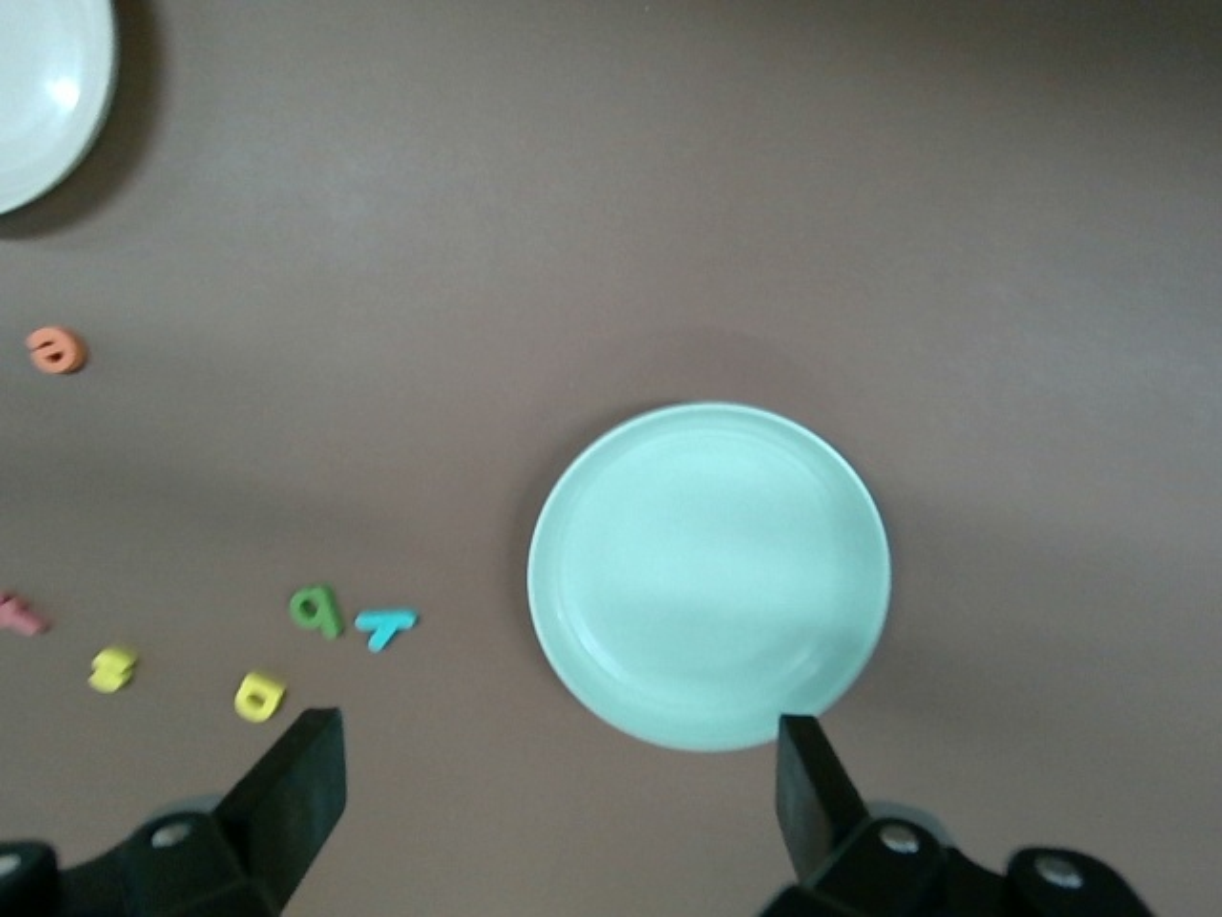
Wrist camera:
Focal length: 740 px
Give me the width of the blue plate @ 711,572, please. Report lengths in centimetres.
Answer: 19.7 centimetres
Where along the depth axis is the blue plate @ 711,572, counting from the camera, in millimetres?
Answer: 423 millimetres
